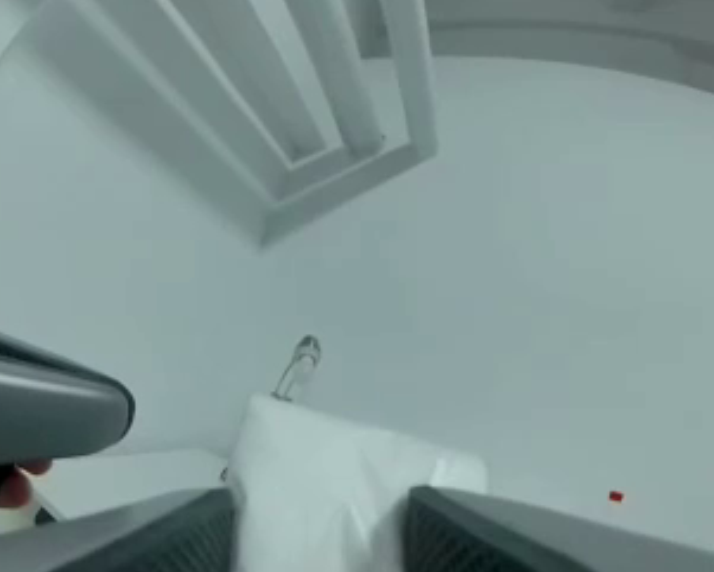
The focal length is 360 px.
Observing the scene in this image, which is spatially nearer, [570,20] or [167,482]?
[167,482]

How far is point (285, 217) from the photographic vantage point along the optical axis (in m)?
1.23

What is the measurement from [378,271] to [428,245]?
0.547 feet

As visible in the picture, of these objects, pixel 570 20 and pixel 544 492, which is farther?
pixel 570 20

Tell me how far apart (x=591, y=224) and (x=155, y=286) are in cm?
120.9

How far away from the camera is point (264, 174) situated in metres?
1.20

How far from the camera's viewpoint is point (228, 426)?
102.4 cm

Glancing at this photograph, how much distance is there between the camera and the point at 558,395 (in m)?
0.84

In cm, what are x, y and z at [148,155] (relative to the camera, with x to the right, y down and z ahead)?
(-49.6, -32.6, 75.7)

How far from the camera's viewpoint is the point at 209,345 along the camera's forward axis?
1.01 metres

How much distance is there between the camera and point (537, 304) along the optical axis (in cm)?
93.1

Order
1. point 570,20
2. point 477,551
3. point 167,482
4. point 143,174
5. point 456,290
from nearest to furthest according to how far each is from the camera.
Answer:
point 477,551, point 167,482, point 143,174, point 456,290, point 570,20

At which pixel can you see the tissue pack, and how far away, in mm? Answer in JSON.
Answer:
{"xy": [319, 494], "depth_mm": 104}

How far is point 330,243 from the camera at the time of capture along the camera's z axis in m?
1.15

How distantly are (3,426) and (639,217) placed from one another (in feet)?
4.25

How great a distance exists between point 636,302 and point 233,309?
3.877 feet

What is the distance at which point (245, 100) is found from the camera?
104.8 cm

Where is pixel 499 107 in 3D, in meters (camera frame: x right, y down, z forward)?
(0.503, -0.619, 1.171)
